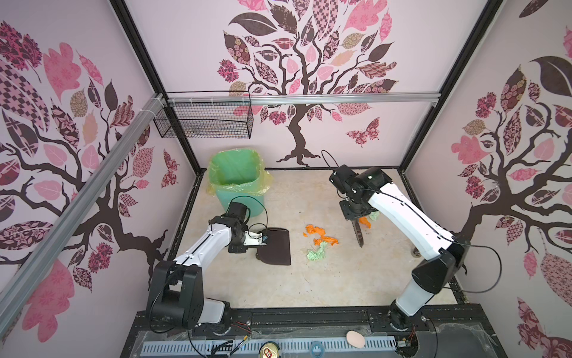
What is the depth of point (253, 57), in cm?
82.3
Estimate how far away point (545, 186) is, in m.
0.580
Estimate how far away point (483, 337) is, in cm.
72.9
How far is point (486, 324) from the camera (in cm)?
75.3
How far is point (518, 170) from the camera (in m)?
0.646
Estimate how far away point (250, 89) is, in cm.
92.0
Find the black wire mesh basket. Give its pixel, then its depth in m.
(188, 114), 0.952 m
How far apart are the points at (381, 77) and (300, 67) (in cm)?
33.6
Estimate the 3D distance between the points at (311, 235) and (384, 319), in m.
0.403
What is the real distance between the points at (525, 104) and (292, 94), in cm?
76.2
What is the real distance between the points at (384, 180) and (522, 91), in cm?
52.9
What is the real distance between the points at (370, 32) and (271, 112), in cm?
49.3
